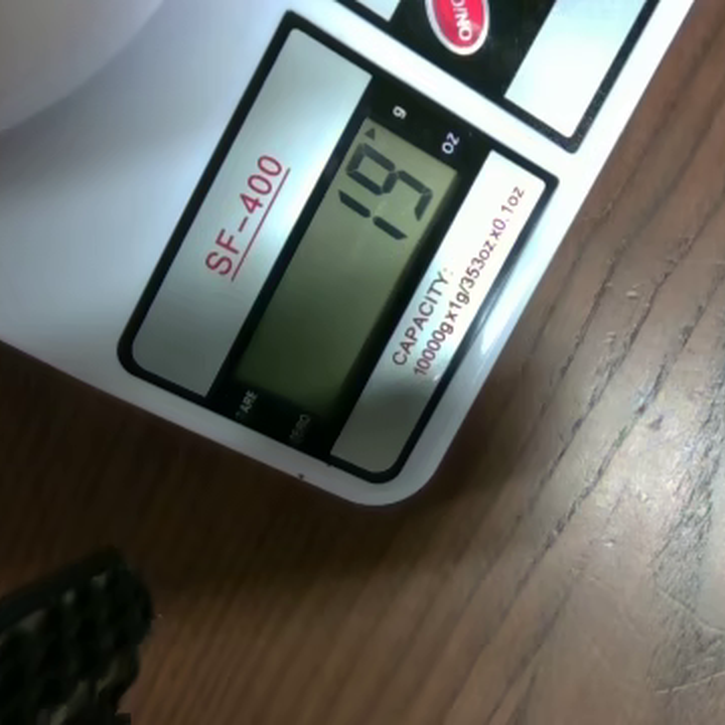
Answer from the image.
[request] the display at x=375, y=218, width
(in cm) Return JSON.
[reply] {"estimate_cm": 2.0}
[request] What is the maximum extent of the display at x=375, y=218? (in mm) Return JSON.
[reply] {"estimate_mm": 53}
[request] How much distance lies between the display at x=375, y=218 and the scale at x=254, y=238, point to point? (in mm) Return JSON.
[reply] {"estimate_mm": 22}
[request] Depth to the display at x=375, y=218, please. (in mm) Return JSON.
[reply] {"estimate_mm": 120}
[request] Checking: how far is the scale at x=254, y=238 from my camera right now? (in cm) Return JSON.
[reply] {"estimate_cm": 11.6}
